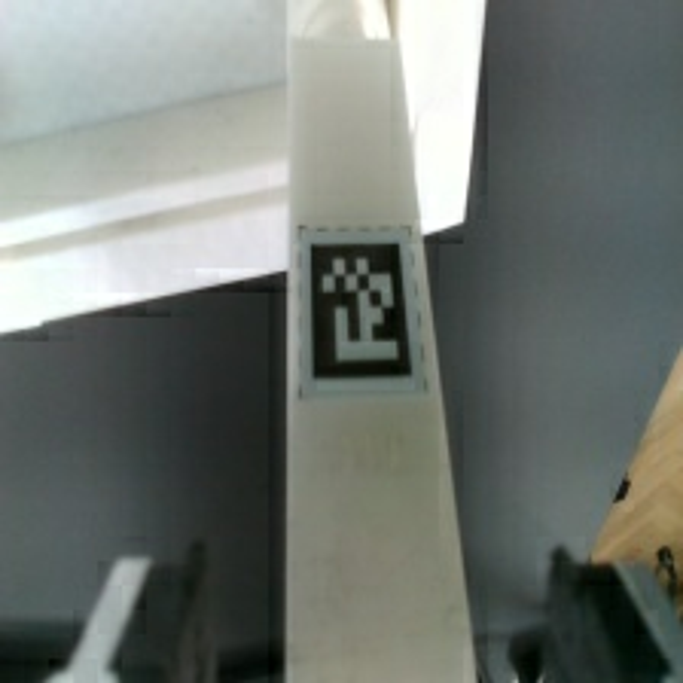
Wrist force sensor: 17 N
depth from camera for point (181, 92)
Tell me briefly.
Looking through the camera, point (181, 92) is about 188 millimetres away.
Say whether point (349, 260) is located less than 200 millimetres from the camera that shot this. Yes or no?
Yes.
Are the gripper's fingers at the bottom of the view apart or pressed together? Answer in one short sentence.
The gripper's fingers are apart.
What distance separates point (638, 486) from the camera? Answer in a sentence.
From where the picture was taken, point (638, 486) is about 2656 millimetres away.
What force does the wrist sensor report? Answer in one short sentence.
The wrist sensor reports a force of 17 N.
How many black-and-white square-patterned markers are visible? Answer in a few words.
Just one marker.
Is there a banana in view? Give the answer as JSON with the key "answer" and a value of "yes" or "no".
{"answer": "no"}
